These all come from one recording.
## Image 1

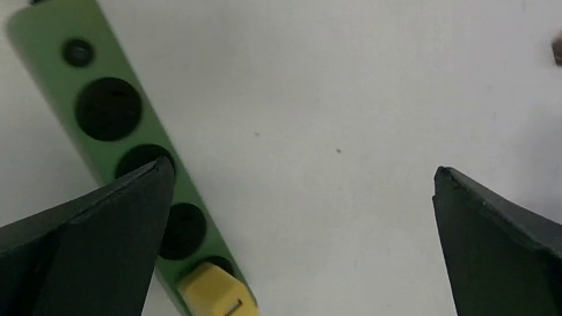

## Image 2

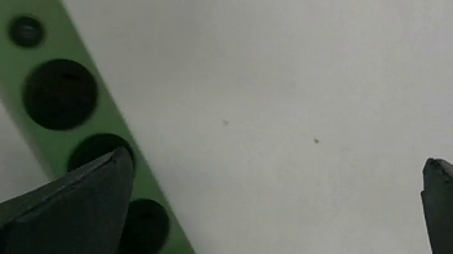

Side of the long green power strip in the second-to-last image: left.
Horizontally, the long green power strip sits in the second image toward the left.
